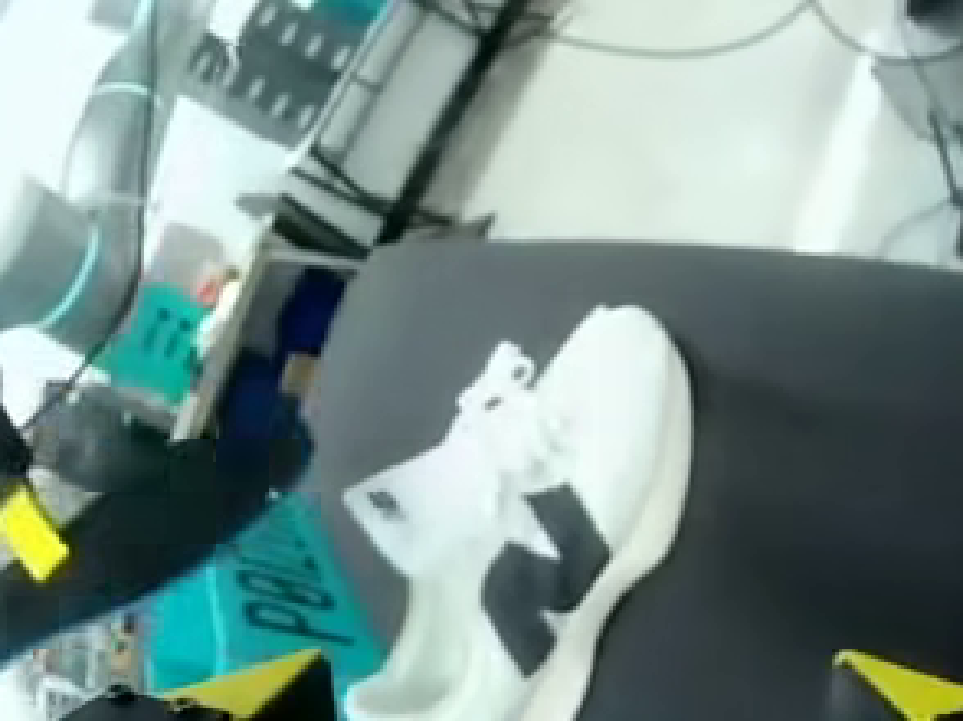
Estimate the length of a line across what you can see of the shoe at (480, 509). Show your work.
True span ≈ 14.3 cm
Opposite edges: (397, 465), (628, 588)
Span in the image = √((628 - 397)² + (588 - 465)²) = 262 px
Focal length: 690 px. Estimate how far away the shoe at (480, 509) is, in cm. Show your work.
Depth = focal length × true span / span in the image = 690 × 14.3 / 262 = 37.7 cm
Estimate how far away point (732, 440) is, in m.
0.37
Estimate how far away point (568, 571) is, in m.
0.36
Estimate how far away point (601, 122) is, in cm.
227.4
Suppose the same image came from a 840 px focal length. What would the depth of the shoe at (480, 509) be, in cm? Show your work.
Depth = focal length × true span / span in the image = 840 × 14.3 / 262 = 45.8 cm
